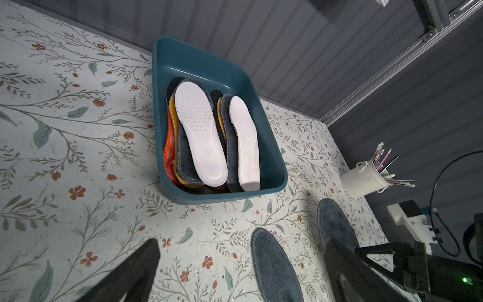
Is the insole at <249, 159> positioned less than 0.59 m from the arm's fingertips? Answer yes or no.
yes
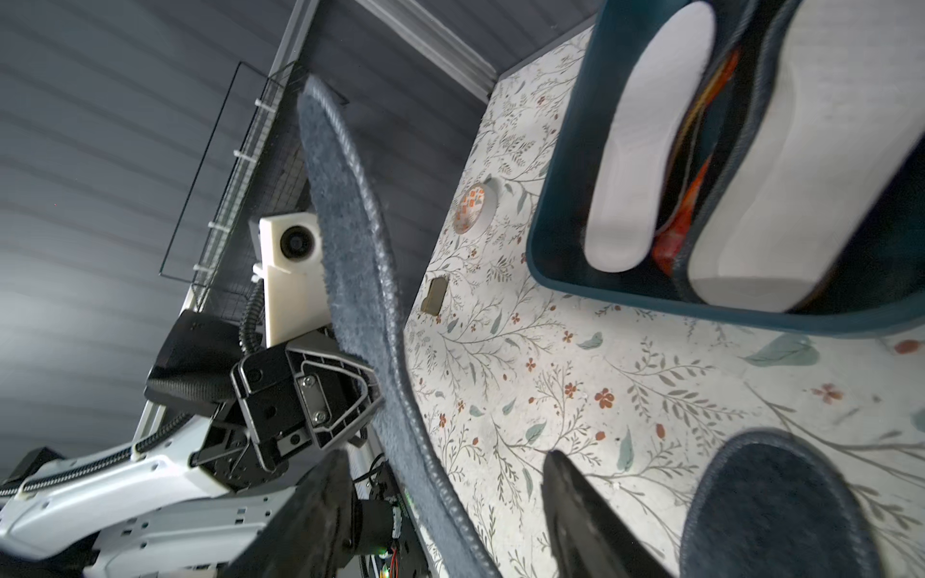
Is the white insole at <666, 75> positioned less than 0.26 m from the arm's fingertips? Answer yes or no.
no
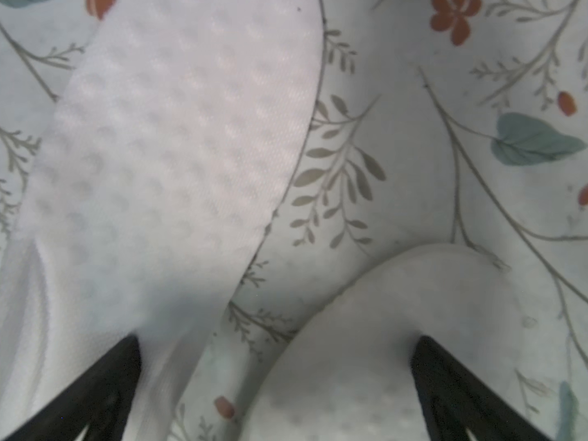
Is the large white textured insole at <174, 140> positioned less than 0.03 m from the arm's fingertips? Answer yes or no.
no
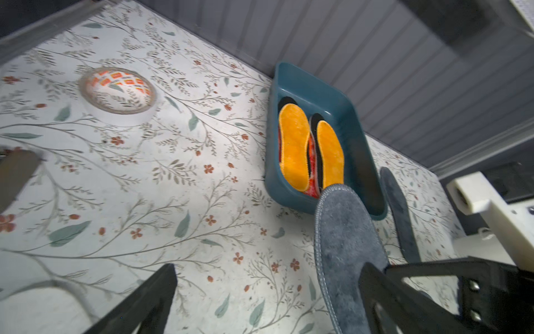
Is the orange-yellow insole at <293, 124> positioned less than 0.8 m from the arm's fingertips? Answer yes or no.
yes
